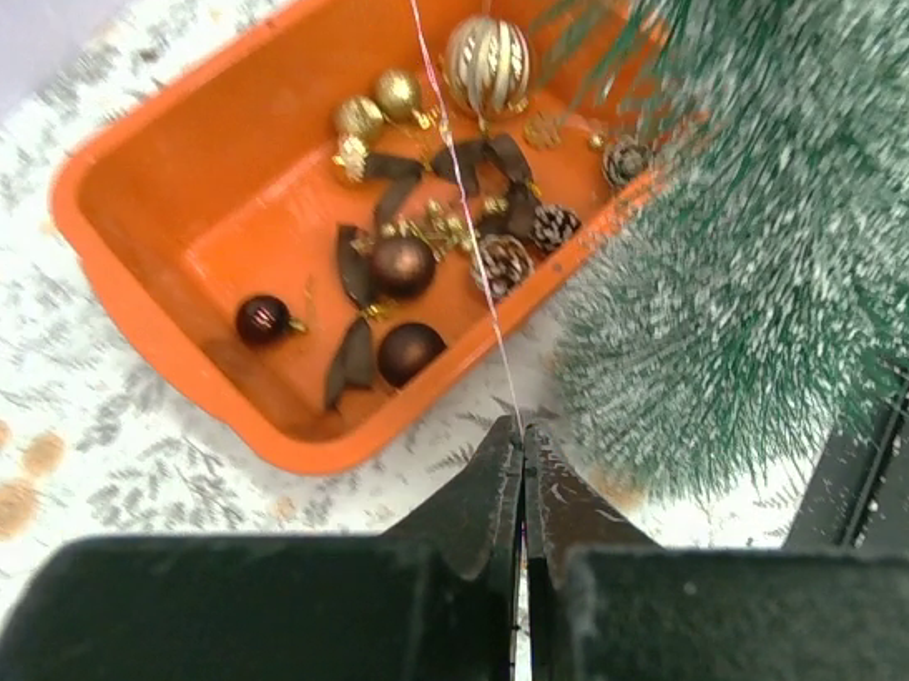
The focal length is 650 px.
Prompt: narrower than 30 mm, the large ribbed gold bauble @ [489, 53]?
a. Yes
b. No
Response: b.

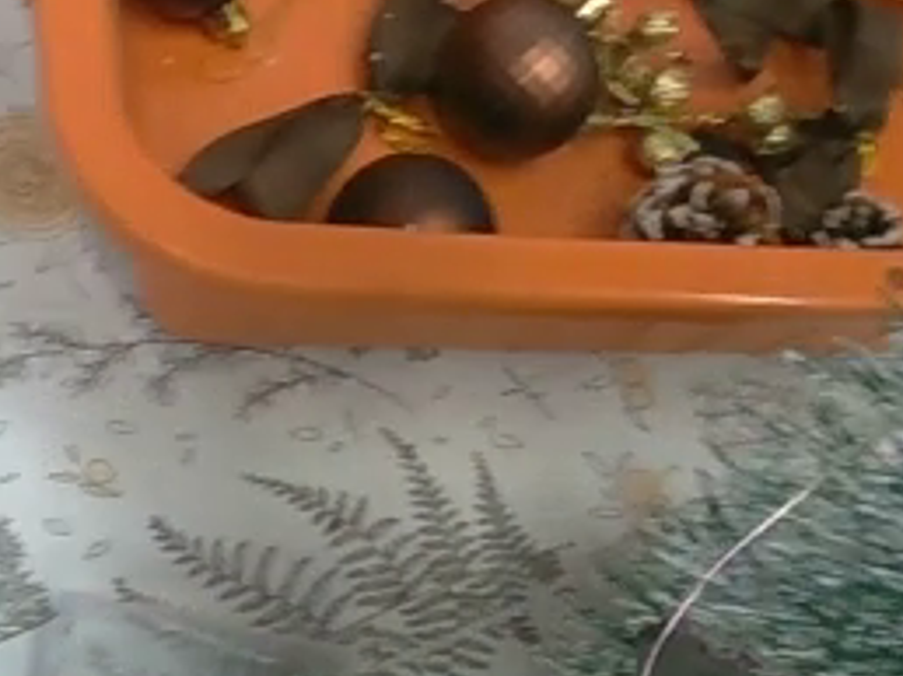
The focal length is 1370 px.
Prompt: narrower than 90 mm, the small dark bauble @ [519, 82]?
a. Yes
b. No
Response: a.

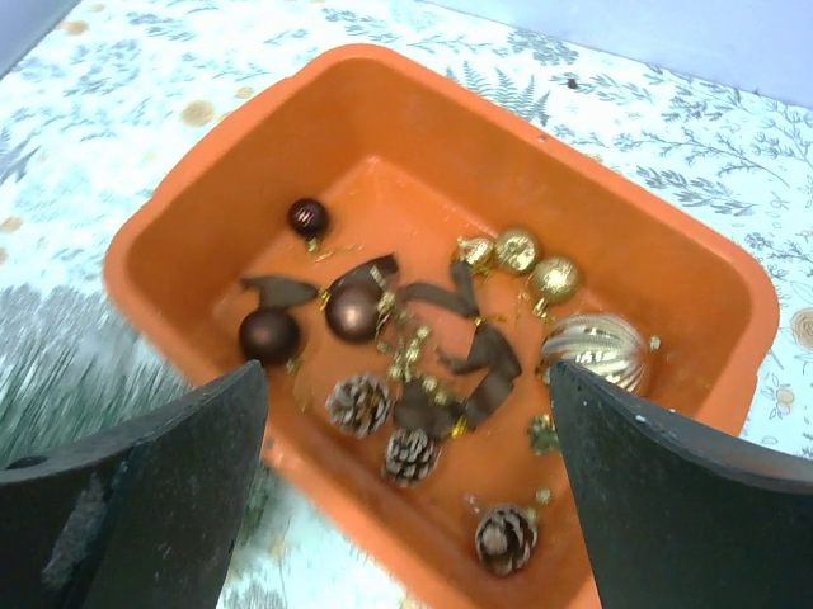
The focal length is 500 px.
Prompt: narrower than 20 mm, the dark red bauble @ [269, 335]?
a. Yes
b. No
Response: b.

